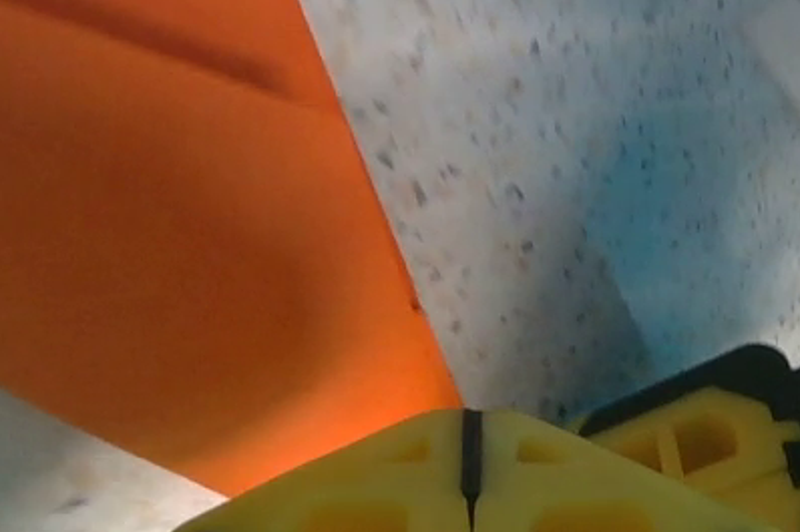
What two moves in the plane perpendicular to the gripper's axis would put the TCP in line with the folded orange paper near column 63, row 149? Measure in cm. Left 4.9 centimetres, then up 3.3 centimetres.
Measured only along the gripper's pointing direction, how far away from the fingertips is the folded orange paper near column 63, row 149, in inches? Approximately 0.6 inches.
